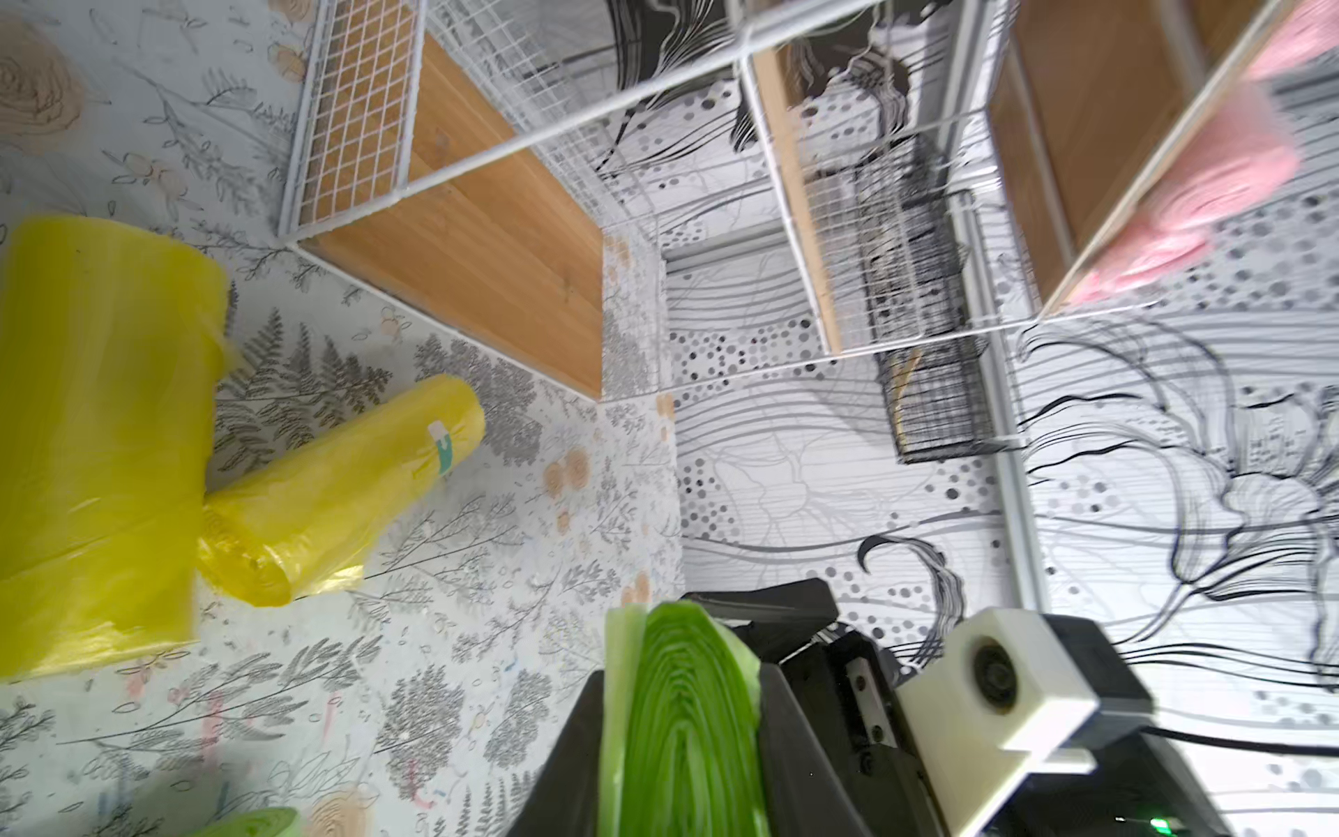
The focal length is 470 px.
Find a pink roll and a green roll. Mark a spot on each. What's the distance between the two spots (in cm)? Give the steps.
Pink roll: at (1201, 176), depth: about 22.3 cm
Green roll: at (681, 774), depth: about 6.5 cm
Offset in the image plane: about 29.3 cm
Depth offset = 22.3 - 6.5 = 15.8 cm
Distance = sqrt(offset in the image plane^2 + depth offset^2) = sqrt(29.3^2 + 15.8^2) = 33.3 cm
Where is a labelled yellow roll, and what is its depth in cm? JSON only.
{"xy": [295, 524], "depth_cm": 18.8}
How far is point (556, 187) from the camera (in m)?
0.46
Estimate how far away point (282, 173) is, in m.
0.24
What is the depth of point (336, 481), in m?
0.21
